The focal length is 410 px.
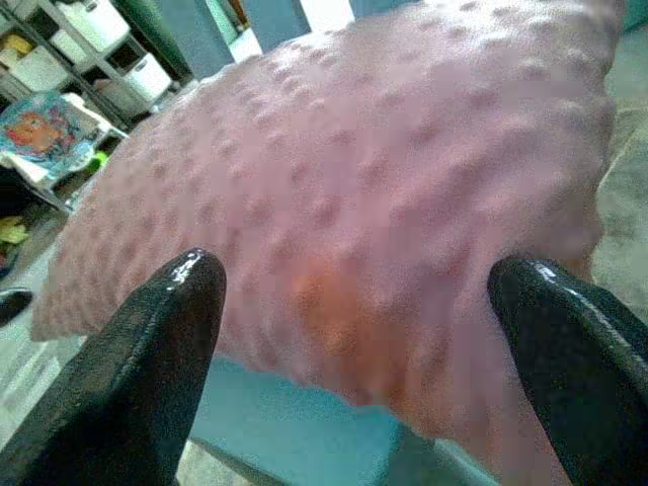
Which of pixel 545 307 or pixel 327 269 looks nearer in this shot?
pixel 545 307

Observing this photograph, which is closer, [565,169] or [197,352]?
[197,352]

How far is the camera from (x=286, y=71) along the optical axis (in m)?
0.212

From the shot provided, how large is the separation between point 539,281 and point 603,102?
0.088 metres

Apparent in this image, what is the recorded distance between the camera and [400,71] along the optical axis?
15.3 cm

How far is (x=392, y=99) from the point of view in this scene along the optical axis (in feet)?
0.463

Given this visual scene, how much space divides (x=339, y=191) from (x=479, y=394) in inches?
2.74

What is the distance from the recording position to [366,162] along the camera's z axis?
0.430 feet

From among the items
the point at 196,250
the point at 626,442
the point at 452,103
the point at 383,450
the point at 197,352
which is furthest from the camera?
the point at 383,450

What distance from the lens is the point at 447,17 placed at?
0.597ft

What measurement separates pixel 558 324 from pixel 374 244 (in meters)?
0.052

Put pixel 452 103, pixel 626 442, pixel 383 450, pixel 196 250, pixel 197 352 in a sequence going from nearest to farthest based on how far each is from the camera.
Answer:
pixel 626 442 < pixel 197 352 < pixel 196 250 < pixel 452 103 < pixel 383 450

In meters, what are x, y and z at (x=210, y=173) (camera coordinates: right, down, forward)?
(-0.050, -0.029, 0.179)

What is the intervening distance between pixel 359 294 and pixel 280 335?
0.033 meters

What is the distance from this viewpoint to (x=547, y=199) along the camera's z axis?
0.355 feet

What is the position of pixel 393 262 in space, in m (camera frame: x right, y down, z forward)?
(0.018, 0.006, 0.113)

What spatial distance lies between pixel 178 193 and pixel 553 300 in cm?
16.2

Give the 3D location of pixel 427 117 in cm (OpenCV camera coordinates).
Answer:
(3.2, -3.9, 13.0)

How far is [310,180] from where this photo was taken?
0.457 ft

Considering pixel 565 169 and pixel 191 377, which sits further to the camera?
pixel 565 169

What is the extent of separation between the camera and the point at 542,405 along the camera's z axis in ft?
0.272

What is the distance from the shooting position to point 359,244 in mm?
118

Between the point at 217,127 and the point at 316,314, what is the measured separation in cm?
12.4
